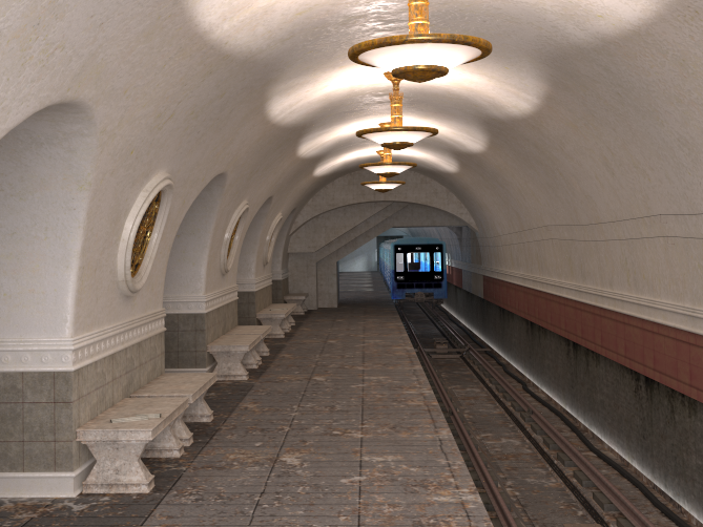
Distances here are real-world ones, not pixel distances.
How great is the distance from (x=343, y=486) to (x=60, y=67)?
403 cm

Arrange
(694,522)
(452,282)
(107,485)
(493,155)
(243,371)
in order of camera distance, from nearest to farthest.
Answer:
(107,485)
(694,522)
(243,371)
(493,155)
(452,282)

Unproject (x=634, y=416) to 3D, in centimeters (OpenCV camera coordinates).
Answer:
(361, 194, 1220)

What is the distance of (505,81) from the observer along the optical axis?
10.7 metres

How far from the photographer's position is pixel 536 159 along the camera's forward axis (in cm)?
1372

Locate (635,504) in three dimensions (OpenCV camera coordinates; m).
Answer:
(3.14, 2.66, 10.63)

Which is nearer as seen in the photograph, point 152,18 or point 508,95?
point 152,18

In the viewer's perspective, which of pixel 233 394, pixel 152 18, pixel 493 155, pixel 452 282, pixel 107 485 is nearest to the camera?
pixel 152 18

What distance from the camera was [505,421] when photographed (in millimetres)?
16103

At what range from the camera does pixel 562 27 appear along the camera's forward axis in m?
7.89

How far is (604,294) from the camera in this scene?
12.9 m

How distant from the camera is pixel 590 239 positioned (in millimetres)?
13364

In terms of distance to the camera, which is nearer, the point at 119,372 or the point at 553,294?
the point at 119,372

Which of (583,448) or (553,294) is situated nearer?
(583,448)

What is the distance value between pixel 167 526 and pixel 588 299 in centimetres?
892

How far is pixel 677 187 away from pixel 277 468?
461cm

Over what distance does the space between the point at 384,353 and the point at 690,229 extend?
314 inches

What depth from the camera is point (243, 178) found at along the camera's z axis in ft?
43.9

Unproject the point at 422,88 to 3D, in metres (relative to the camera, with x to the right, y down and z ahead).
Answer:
(0.96, -2.35, 12.48)

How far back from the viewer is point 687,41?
664 cm

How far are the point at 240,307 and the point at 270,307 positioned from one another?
82.9 inches

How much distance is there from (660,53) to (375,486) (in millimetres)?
4033

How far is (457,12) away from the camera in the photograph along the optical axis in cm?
827
